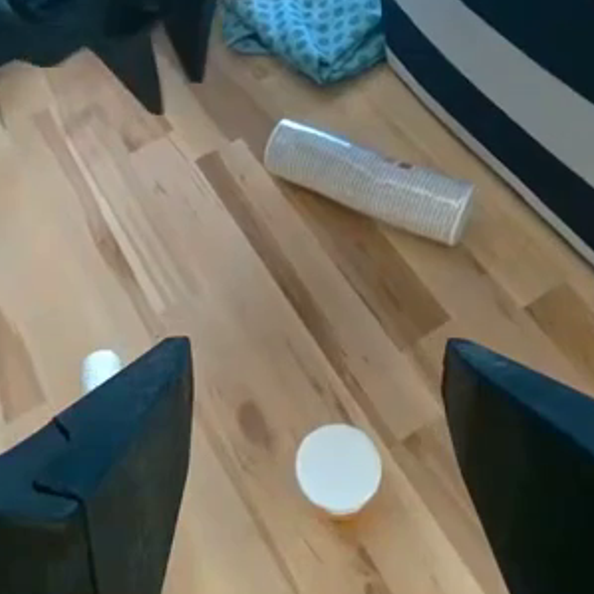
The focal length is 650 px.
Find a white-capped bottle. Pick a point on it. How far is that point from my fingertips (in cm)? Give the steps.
Where the fingertips would meet: at (331, 364), depth ≈ 10.9 cm
White-capped bottle: at (336, 469), depth ≈ 34.4 cm
Forward = object depth − fingertip depth = 34.4 − 10.9 = 23.5 cm
Right of the fingertips ≈ 2.6 cm
Down from the fingertips ≈ 9.6 cm
Total distance = √(forward² + right² + down²) = √(23.5² + 2.6² + 9.6²) = 25.5 cm
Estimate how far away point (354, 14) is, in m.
0.581
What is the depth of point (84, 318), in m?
0.486
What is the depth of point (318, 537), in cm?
38.9
